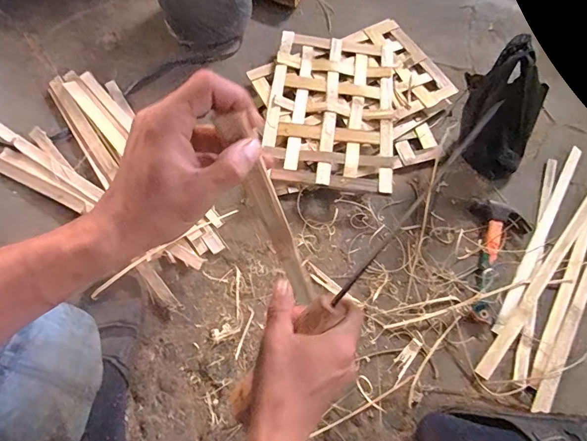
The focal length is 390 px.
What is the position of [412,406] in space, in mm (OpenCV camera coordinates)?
(173, 271, 570)

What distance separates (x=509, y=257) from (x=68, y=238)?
25.62 inches

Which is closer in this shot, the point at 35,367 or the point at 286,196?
the point at 35,367

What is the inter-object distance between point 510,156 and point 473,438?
455 mm

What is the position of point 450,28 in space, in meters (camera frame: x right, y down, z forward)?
(0.348, -0.426, 0.869)

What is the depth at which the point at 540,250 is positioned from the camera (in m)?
0.662

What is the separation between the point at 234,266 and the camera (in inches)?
25.54

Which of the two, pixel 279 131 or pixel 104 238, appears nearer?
pixel 104 238

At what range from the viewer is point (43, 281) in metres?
0.229

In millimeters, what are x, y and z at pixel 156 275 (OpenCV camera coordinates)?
(-212, 84, 603)

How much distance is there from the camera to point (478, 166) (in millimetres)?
693

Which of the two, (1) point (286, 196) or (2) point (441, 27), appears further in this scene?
(2) point (441, 27)

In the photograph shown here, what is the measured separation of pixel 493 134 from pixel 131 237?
613 millimetres

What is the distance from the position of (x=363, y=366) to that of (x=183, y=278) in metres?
0.313

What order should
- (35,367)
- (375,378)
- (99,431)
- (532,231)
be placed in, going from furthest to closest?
1. (532,231)
2. (375,378)
3. (99,431)
4. (35,367)

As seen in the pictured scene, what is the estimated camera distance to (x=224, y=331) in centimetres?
59.8

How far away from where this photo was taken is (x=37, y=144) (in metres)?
0.696

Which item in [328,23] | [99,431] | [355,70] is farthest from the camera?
[328,23]

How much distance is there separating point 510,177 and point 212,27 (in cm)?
64.7

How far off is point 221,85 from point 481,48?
81.0 centimetres

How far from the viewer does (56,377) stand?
41.9 centimetres

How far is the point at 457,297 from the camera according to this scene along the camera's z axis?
625mm

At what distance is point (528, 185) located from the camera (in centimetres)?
72.3
